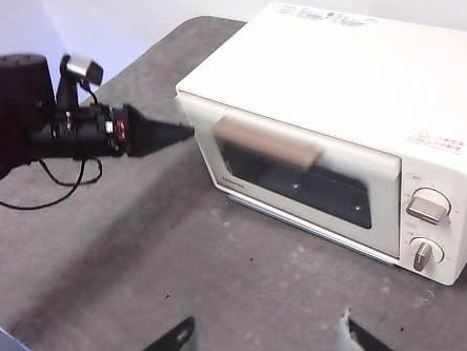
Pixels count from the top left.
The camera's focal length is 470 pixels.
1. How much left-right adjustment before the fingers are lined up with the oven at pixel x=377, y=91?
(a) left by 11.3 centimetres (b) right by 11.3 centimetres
(b)
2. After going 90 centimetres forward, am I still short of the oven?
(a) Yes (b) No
(b)
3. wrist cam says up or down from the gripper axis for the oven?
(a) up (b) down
(a)
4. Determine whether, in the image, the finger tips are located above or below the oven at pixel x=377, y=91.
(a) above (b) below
(b)
